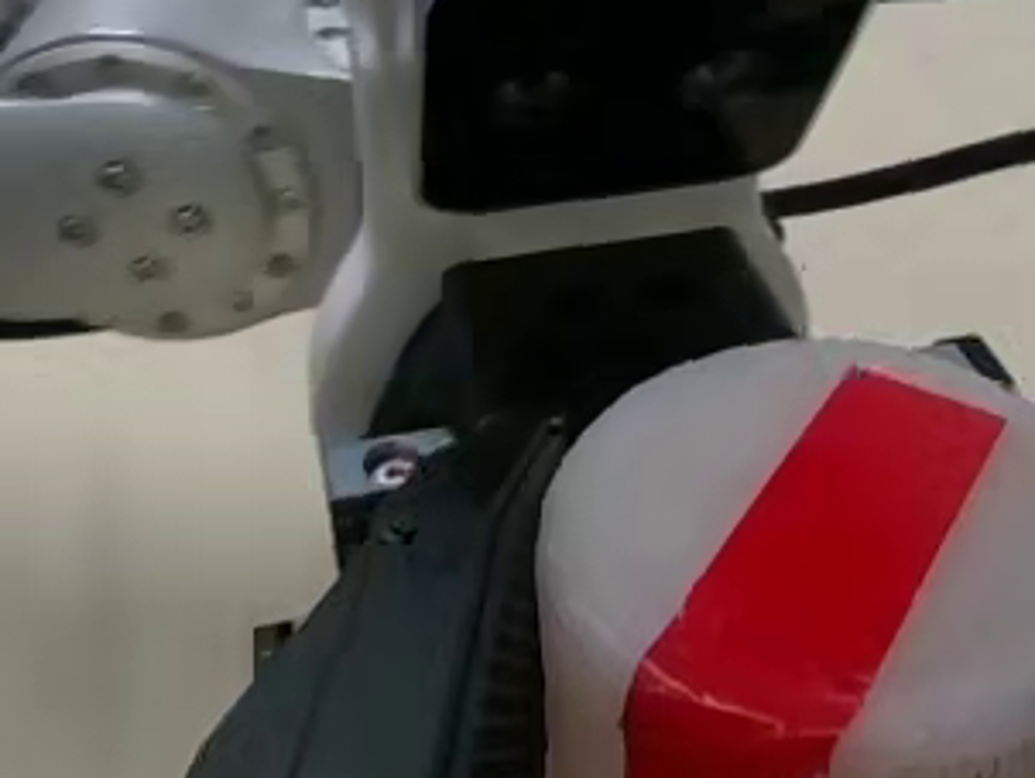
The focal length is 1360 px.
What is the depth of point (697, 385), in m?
0.097
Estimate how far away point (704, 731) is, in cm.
7.5
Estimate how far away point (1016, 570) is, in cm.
8.1
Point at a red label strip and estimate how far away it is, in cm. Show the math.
Pixel: (755, 676)
Edges: (697, 581), (883, 660)
Span in the image = √((883 - 697)² + (660 - 581)²) = 202 px
Real span ≈ 1.2 cm
Depth = focal length × real span / span in the image = 1360 × 1.2 / 202 = 8.1 cm
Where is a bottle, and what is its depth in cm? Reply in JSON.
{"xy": [848, 608], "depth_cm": 7.9}
